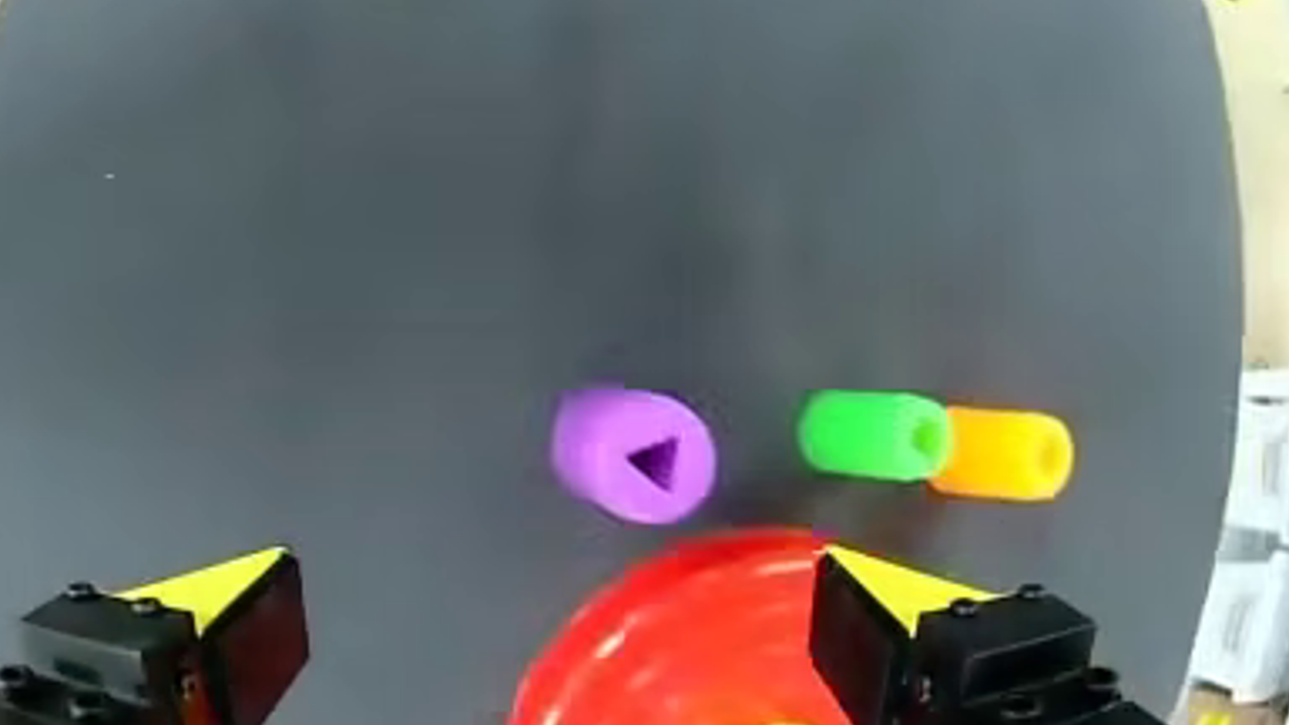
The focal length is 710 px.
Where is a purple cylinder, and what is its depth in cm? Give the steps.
Pixel: (632, 454)
Edges: (634, 391), (634, 521)
Apparent size = 521 - 391 = 130 px
Real size ≈ 3.1 cm
Distance from the camera = focal length * real size / apparent size = 710 * 3.1 / 130 = 16.9 cm
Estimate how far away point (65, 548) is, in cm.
18.0
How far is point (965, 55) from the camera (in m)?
0.26
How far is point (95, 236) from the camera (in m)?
0.19
